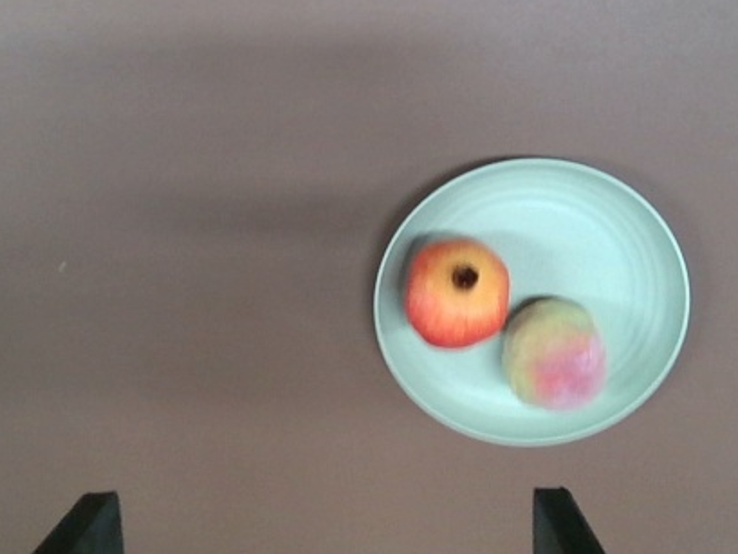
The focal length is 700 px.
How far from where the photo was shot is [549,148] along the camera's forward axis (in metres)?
0.490

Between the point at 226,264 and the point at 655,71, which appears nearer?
the point at 655,71

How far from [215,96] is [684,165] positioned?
0.338m

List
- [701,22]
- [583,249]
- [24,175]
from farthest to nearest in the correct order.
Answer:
[24,175] → [583,249] → [701,22]

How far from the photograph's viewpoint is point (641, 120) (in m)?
0.475

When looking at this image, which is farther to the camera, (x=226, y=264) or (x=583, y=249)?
(x=226, y=264)

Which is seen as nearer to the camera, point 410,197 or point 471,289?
point 471,289

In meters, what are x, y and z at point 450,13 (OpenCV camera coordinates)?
(0.055, -0.179, 0.465)

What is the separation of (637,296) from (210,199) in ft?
1.075

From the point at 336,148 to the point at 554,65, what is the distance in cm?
16.3

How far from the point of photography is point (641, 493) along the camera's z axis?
580 millimetres

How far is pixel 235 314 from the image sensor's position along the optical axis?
56.4 centimetres

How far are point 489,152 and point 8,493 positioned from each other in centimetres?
53.8

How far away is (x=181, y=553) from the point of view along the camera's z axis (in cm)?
65.9

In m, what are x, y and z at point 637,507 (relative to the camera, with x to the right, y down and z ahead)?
(0.224, 0.192, 0.585)

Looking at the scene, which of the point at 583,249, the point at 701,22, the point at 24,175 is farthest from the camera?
the point at 24,175

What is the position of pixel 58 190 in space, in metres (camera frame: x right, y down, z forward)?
(-0.243, -0.068, 0.544)

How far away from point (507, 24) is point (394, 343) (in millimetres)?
246

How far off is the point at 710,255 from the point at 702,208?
0.037 m

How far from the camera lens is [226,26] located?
48.5 centimetres

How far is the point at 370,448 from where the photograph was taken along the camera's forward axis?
0.594 m

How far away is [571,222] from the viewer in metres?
0.501

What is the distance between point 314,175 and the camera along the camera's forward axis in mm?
516
